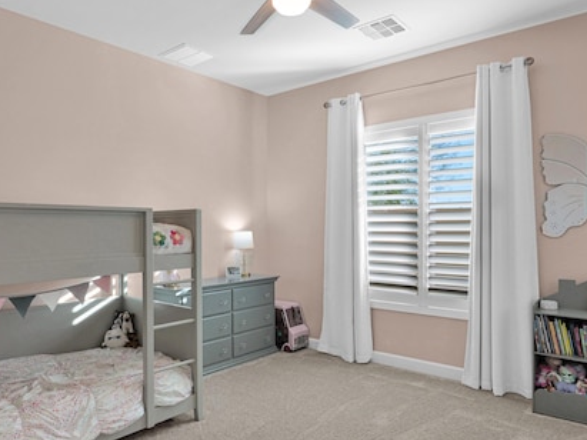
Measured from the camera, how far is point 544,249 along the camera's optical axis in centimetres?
364

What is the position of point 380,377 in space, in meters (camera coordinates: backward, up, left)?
(-4.02, -1.38, -0.75)

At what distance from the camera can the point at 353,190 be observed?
4534mm

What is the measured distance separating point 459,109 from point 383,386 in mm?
2427

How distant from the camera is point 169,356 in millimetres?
3246

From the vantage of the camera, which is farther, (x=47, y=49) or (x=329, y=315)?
(x=329, y=315)

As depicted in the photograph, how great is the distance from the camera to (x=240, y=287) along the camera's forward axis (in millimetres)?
4420

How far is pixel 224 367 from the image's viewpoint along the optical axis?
4.18 meters

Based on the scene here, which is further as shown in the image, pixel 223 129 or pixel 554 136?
pixel 223 129

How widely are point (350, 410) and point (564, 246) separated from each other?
200 cm

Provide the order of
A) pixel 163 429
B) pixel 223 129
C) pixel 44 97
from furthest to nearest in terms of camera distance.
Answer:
pixel 223 129
pixel 44 97
pixel 163 429

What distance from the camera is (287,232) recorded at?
5223mm

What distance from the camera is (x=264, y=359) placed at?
452 centimetres

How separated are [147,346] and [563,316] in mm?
2869

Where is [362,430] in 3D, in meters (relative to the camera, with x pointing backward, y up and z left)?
(-2.97, -1.37, -0.44)

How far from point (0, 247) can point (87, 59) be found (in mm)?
2118

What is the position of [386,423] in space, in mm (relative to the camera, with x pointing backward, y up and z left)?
(-3088, -1367, -616)

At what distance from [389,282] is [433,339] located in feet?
2.10

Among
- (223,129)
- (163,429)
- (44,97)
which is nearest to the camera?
(163,429)

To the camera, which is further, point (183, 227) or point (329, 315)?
point (329, 315)

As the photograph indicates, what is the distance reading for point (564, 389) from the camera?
130 inches

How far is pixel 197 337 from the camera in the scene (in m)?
3.08

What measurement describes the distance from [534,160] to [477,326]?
136cm
